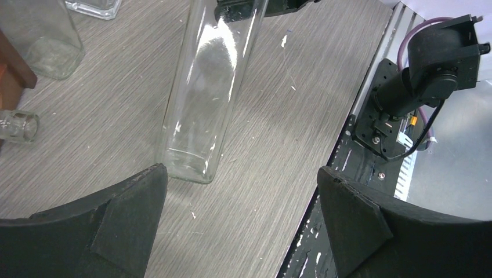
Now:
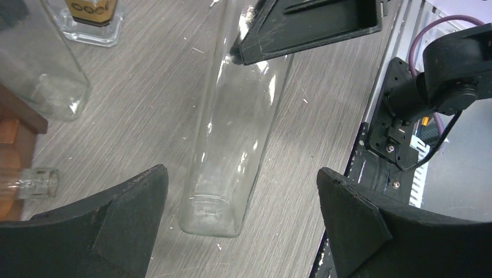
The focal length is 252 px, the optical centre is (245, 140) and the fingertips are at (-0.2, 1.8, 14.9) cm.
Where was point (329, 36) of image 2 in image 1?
out of view
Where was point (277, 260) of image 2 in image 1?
[253, 236]
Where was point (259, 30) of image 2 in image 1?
out of view
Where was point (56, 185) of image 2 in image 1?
[35, 132]
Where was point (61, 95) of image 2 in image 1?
[55, 56]
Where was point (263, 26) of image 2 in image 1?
out of view
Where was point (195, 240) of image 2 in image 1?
[169, 205]
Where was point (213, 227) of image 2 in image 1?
[186, 174]
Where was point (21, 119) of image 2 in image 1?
[10, 64]
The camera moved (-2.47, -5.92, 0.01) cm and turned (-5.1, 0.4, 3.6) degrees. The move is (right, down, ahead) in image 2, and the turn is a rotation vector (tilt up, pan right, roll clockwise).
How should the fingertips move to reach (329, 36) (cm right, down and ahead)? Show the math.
Same point in image 1: out of view, so can't triangulate
Depth ≈ 14.9 cm
Right of the camera ≈ 5.0 cm
Down from the camera ≈ -6.3 cm
Offset = (right, down, depth) - fingertips = (5.0, -6.3, 14.9) - (-0.2, 1.8, 14.9) = (5.2, -8.1, 0.0) cm
Is that point where the fingertips would close? no
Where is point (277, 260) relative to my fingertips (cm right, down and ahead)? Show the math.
Same point in image 1: (253, 236)
Lens distortion: small
Corrected for the turn = (253, 236) rotated by (5.1, -0.4, -3.6) degrees = (256, 210)
Parallax in y = 210 - 260 = -50 px
Pixels from centre = 210 - 140 = 70 px
Depth = (focal length · move down - pixels from centre · move ahead) / parallax = (252 · (-5.92) - 70 · 0.01) / (-50) = (-1491.84 - 0.7) / (-50) = -1492.54 / (-50) = 29.9 cm
Right of the camera ≈ 3.8 cm
Down from the camera ≈ 14.4 cm
Offset = (right, down, depth) - fingertips = (3.8, 14.4, 29.9) - (-0.2, 1.8, 14.9) = (4.0, 12.6, 15.0) cm
Is that point where the fingertips would close? no
